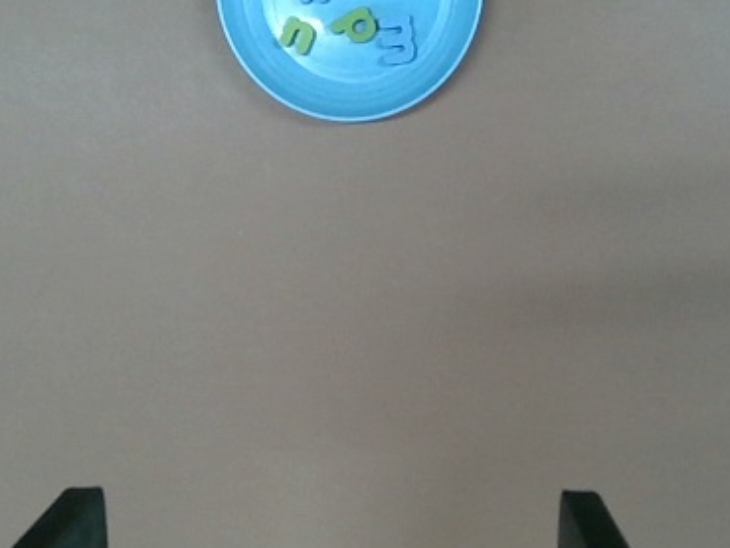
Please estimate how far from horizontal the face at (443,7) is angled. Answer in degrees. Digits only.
23
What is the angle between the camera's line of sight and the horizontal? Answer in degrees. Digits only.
78
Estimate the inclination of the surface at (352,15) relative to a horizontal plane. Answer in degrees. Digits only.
2
